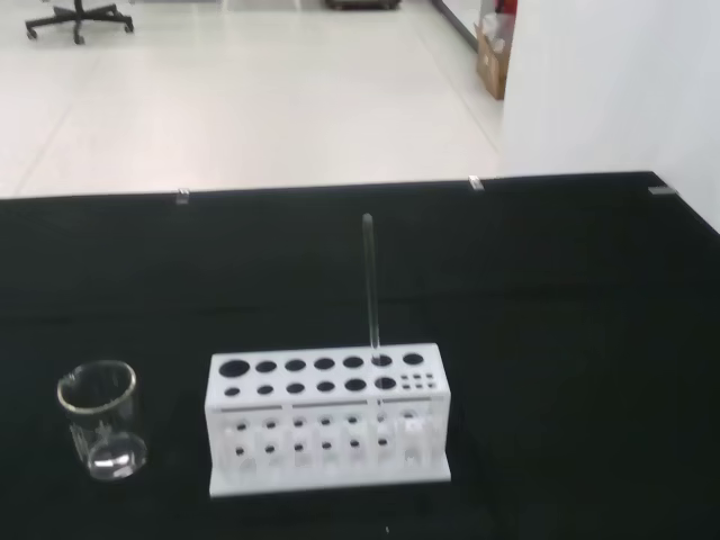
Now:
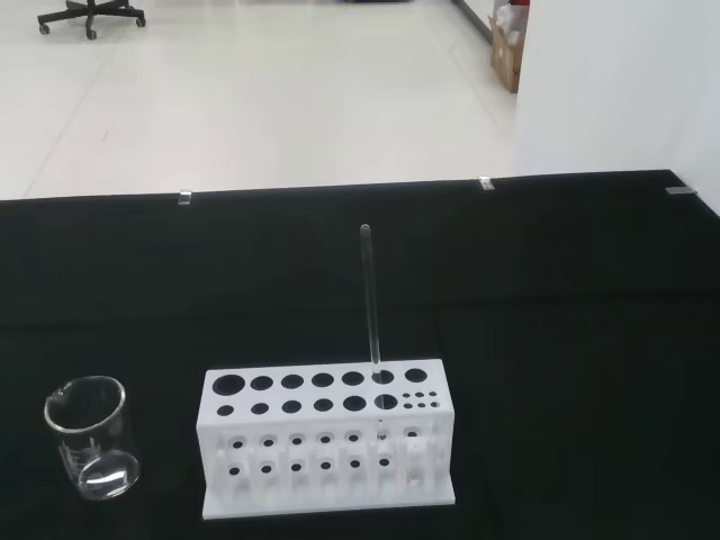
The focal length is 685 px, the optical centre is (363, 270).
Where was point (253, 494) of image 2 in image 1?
[258, 472]
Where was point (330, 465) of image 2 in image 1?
[330, 445]
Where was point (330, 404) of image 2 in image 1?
[332, 386]
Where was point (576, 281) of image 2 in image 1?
[563, 275]
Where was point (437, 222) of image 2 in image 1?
[428, 219]
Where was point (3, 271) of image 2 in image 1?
[6, 265]
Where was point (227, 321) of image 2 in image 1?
[228, 312]
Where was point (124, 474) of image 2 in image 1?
[131, 456]
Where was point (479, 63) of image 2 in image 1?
[465, 70]
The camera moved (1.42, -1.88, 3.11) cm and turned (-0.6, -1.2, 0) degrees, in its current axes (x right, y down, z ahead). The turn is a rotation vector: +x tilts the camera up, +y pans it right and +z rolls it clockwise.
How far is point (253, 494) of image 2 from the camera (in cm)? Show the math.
In image 1: (258, 472)
Lens distortion: small
Without the rotation = (258, 472) rotated by (0.6, 1.2, 0) degrees = (273, 464)
Parallax in y = 464 - 494 = -30 px
Pixels from centre = 464 - 270 = 194 px
Depth = (focal length · move down - pixels from centre · move ahead) / parallax = (685 · (-1.88) - 194 · 3.11) / (-30) = (-1287.8 - 603.34) / (-30) = -1891.14 / (-30) = 63.0 cm
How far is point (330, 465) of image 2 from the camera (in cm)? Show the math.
In image 1: (330, 445)
Lens distortion: small
Without the rotation = (330, 445) rotated by (0.6, 1.2, 0) degrees = (344, 437)
Parallax in y = 437 - 465 = -28 px
Pixels from centre = 437 - 270 = 167 px
Depth = (focal length · move down - pixels from centre · move ahead) / parallax = (685 · (-1.88) - 167 · 3.11) / (-28) = (-1287.8 - 519.37) / (-28) = -1807.17 / (-28) = 64.5 cm
